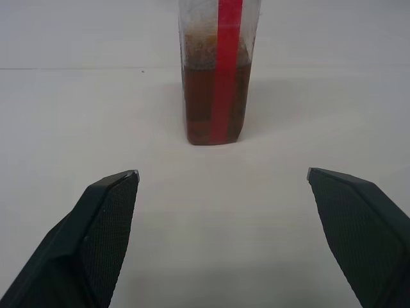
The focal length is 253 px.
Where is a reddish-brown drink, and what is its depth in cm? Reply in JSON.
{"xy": [199, 102], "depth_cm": 16.3}
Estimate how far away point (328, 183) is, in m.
0.088
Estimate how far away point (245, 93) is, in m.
0.165
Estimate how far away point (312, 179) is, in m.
0.099
